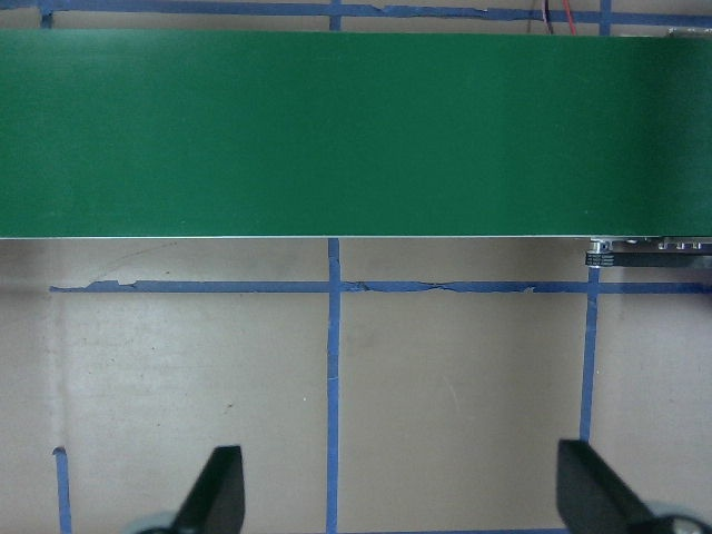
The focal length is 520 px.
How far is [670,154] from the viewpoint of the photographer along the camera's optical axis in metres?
0.396

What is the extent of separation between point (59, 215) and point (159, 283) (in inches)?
4.14

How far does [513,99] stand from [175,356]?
0.358 metres

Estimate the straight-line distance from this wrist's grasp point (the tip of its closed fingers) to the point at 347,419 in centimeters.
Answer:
33.3

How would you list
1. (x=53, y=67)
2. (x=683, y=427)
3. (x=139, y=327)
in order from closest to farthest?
(x=53, y=67) < (x=139, y=327) < (x=683, y=427)

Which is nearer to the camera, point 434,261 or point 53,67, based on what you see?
point 53,67

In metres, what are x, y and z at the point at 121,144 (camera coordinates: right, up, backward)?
(-0.173, 0.090, -0.378)

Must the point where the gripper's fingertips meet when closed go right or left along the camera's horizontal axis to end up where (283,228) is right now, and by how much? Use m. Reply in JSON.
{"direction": "left", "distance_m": 0.068}

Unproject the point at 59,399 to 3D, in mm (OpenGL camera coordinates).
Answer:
(-270, -120, -467)

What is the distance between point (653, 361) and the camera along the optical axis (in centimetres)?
48.8

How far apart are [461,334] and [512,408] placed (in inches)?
3.46

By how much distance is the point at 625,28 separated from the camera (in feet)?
1.488

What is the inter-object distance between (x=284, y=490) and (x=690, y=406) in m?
0.396

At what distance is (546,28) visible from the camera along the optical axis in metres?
0.451

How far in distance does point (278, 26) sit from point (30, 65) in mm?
192

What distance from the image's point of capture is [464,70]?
0.384 m

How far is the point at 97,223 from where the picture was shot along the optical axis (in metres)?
0.381

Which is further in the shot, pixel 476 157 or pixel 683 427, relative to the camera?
pixel 683 427

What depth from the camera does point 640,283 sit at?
0.479 metres

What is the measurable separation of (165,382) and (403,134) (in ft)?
0.996

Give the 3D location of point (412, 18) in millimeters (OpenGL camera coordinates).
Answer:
(46, 214, -445)

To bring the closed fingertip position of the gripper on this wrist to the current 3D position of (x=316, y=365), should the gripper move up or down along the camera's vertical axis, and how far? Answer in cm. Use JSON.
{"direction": "down", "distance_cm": 3.3}

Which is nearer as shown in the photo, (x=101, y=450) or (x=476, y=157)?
(x=476, y=157)

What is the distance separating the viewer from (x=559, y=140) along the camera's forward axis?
392 millimetres

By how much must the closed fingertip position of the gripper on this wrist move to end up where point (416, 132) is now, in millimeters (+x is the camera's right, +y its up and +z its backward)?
(32, 158, -227)

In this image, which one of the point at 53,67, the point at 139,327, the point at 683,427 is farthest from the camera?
the point at 683,427

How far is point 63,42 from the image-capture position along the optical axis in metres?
0.370
